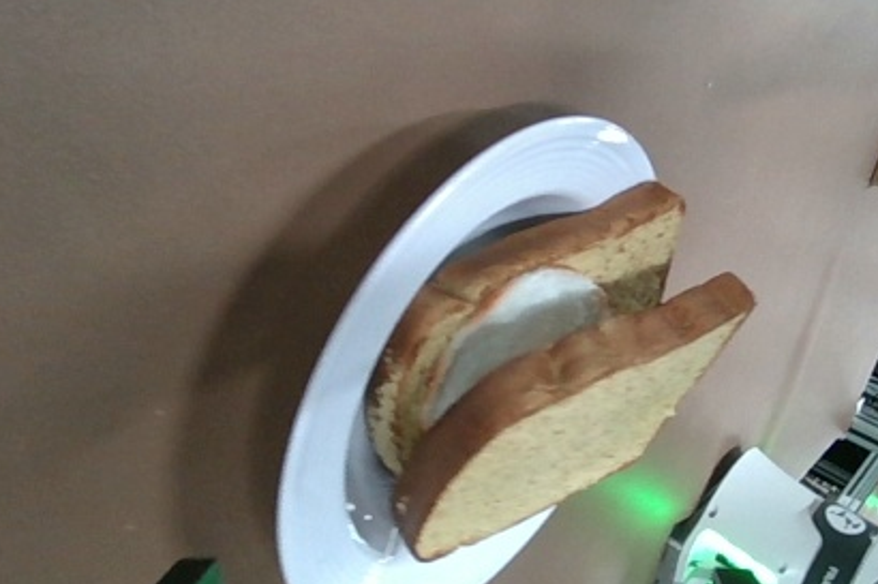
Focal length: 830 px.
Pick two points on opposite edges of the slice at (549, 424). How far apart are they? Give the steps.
Physical span ~ 14.1 cm
Edge pixels: (394, 502), (733, 333)
Span in pixels = sqrt((733 - 394)**2 + (502 - 333)**2) = 379 px
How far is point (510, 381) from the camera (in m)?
0.258
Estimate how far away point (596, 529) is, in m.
0.580
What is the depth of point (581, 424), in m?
0.290
